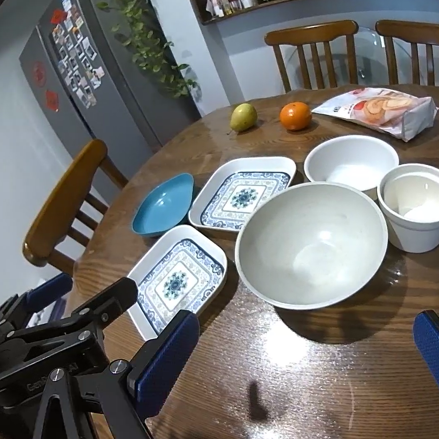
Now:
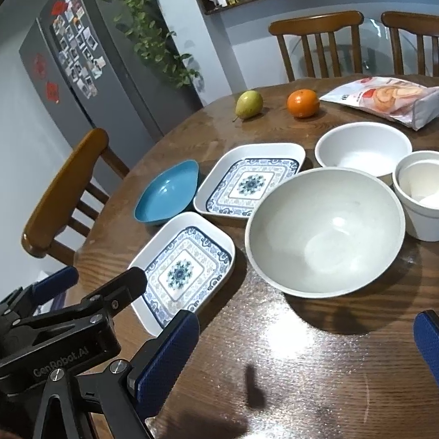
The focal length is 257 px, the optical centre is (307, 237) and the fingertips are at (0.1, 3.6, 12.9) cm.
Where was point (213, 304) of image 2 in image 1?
[206, 313]
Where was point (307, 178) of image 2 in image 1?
[295, 193]
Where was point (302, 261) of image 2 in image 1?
[291, 272]
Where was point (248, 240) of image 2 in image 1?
[238, 253]
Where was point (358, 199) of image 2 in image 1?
[345, 213]
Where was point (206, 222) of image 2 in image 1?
[200, 235]
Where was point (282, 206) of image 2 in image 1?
[271, 220]
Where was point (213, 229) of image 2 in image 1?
[207, 242]
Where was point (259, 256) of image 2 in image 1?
[249, 269]
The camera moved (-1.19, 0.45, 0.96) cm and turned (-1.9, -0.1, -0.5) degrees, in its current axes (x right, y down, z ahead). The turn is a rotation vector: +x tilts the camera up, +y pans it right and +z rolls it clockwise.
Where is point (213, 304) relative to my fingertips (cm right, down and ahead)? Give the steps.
Match in image 1: (206, 313)
Lens distortion: too large to triangulate
Estimated depth ≈ 26.0 cm
Right of the camera ≈ -10.3 cm
Down from the camera ≈ 7.3 cm
Offset = (right, down, depth) - fingertips = (-10.3, 7.3, 26.0) - (0.1, 3.6, 12.9) = (-10.4, 3.7, 13.1) cm
Between the fingers? no
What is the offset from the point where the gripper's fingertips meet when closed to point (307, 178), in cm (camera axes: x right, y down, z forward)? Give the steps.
Match in image 1: (295, 193)
Lens distortion: small
Without the rotation = (295, 193) rotated by (1.9, 0.1, 0.5) degrees = (296, 184)
Shift in x = 296 - 307 = -11 px
Pixels from centre = 296 - 307 = -11 px
Depth = (focal length * move right - pixels from centre * move ahead) / shift = (257 * (-1.19) - (-11) * 0.96) / (-11) = (-305.83 - (-10.56)) / (-11) = -295.27 / (-11) = 26.8 cm
Right of the camera = (x - centre x) * depth / focal length = (307 - 307) * 26.8 / 257 = 0.0 cm
Down from the camera = (y - centre y) * depth / focal length = (178 - 237) * 26.8 / 257 = -6.2 cm
Offset = (right, down, depth) - fingertips = (0.0, -6.2, 26.8) - (0.1, 3.6, 12.9) = (-0.1, -9.8, 13.9) cm
Between the fingers? no
